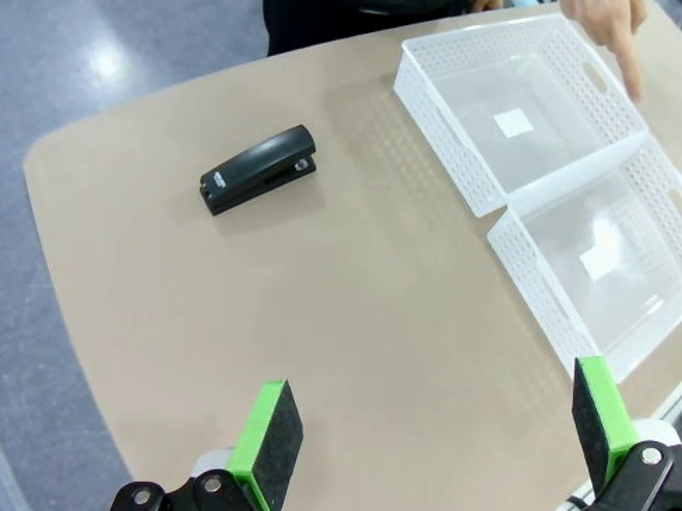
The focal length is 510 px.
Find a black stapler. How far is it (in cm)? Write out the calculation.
Location: (278, 159)
Opposite edges: (201, 194), (314, 144)
Apparent size = √((314 − 201)² + (194 − 144)²) = 124 px
Real size ≈ 11.7 cm
Depth = focal length × real size / apparent size = 510 × 11.7 / 124 = 48.1 cm
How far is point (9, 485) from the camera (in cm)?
93.5
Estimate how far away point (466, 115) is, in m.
0.618
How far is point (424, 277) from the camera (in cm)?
51.8
